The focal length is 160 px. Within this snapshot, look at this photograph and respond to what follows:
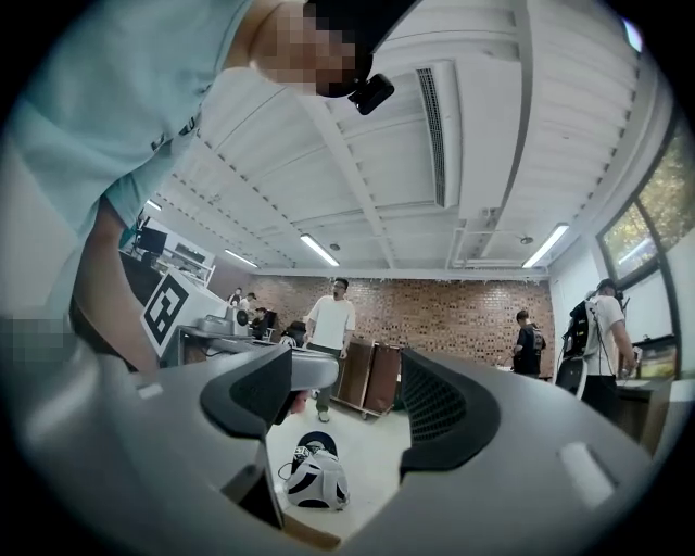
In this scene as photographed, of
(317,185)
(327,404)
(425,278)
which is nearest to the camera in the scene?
(327,404)

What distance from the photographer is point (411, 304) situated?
3.333 meters

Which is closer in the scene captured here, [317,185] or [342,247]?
[317,185]

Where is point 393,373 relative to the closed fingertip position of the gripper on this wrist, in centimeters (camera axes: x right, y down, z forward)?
(63.3, 125.6, 179.7)

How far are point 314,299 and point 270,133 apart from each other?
382.6cm

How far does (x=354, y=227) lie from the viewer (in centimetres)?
303.5

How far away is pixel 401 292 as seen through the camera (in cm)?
354.0

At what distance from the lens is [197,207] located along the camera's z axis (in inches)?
124.17

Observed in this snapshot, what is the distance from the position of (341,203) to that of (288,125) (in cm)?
134.4

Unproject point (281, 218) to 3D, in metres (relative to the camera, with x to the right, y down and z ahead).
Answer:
(-1.275, -1.078, 3.088)

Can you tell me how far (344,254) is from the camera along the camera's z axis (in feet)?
13.648

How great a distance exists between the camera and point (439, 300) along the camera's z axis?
311.2 centimetres

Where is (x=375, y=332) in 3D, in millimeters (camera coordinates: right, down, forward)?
(642, 1305, 3408)

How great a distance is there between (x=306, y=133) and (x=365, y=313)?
135.62 inches

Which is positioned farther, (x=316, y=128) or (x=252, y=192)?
(x=252, y=192)

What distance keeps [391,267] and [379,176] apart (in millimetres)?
2307

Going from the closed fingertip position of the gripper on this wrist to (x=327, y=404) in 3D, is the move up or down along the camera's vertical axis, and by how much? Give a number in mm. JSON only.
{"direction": "down", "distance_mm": 1593}

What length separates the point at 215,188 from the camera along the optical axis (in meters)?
2.476

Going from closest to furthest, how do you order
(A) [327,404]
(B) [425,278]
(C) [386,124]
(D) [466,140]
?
(D) [466,140] < (C) [386,124] < (A) [327,404] < (B) [425,278]

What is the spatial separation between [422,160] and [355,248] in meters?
2.392

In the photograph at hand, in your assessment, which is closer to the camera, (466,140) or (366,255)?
(466,140)

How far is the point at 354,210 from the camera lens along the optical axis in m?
2.594

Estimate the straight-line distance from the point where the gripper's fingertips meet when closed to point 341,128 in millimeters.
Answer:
2033

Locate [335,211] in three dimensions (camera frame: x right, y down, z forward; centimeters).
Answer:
(-17.9, -104.7, 270.1)

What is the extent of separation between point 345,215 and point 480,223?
7.344ft

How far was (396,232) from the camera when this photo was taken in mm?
2897

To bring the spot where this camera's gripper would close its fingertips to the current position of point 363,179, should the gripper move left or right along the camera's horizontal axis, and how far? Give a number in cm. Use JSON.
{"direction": "right", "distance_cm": 24.1}
